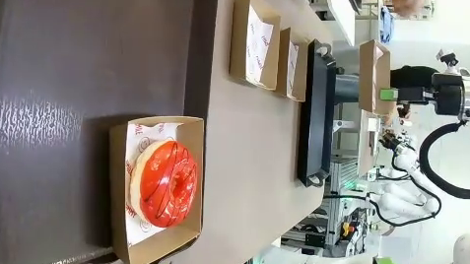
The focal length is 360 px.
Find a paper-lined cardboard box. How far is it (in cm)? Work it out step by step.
Location: (299, 52)
Opposite edges: (290, 98), (295, 33)
Size in the image = √((295 - 290)² + (98 - 33)²) = 65 px
Real size ≈ 15.4 cm
Depth = focal length · real size / size in the image = 360 · 15.4 / 65 = 85.3 cm
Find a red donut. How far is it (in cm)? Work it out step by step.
Location: (163, 187)
Opposite edges: (153, 223), (174, 141)
Size in the image = √((174 - 153)² + (223 - 141)²) = 85 px
Real size ≈ 8.7 cm
Depth = focal length · real size / size in the image = 360 · 8.7 / 85 = 36.8 cm
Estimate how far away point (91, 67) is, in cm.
28.6
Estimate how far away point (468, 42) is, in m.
4.00
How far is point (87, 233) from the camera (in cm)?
29.6
